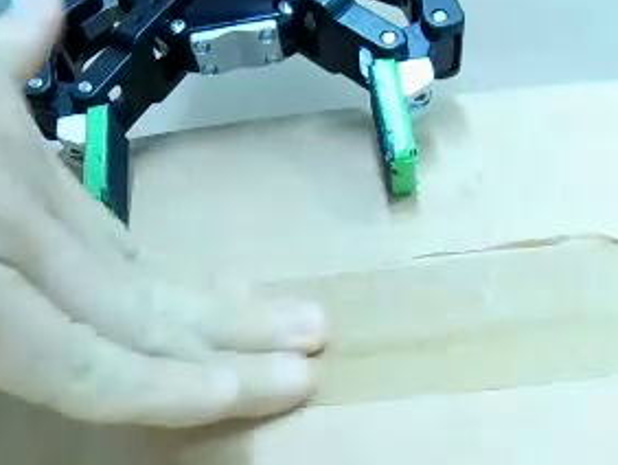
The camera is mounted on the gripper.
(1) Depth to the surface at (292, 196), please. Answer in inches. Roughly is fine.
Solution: 9
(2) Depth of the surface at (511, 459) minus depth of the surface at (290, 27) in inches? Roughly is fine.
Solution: -3
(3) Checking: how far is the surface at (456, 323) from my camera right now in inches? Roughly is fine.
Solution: 8
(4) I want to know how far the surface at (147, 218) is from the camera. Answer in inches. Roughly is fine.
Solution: 9
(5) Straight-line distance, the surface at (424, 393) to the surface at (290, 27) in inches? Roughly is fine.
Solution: 5
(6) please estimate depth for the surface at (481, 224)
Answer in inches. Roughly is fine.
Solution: 9
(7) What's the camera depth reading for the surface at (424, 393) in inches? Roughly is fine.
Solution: 7
